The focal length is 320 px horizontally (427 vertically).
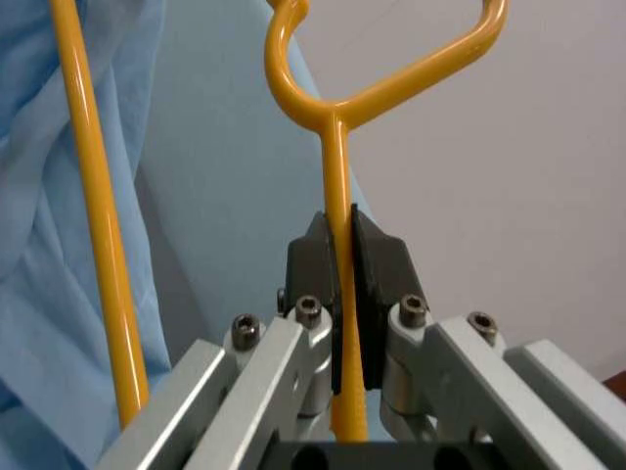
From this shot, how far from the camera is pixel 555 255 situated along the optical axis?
0.64 m

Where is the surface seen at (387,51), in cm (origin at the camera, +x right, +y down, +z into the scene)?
(17.5, -31.4, 71.1)

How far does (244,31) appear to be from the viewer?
2.083 feet

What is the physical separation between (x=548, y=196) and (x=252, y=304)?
2.035 feet

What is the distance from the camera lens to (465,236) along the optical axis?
678 mm

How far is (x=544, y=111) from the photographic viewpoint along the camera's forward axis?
2.065 ft

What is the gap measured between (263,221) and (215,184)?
11.5cm

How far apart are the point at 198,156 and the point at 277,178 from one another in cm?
16.8

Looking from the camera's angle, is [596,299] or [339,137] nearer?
[339,137]

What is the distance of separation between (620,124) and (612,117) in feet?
0.06

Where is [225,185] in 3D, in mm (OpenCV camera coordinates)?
(-172, -80, 647)

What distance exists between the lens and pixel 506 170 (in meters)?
0.65

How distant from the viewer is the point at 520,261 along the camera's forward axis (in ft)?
2.15

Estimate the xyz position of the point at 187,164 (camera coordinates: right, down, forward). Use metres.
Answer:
(-0.253, -0.112, 0.653)

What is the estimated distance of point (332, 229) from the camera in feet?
0.42

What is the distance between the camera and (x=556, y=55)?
0.62m

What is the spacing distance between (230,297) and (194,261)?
0.09 m

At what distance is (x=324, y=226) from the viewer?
0.409 ft

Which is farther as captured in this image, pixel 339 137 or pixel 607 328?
pixel 607 328

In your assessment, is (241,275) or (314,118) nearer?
(314,118)

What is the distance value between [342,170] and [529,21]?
0.71 m
